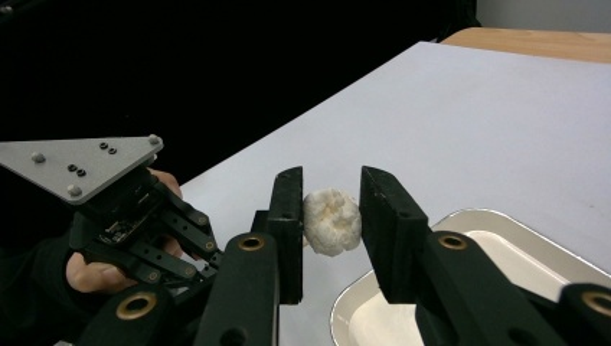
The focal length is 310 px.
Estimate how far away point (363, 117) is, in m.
0.44
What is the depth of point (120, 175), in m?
0.18
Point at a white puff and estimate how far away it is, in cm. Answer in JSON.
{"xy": [332, 212], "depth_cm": 8.5}
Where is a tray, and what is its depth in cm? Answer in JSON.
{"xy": [372, 322], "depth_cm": 21.9}
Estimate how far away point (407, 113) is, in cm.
40.2
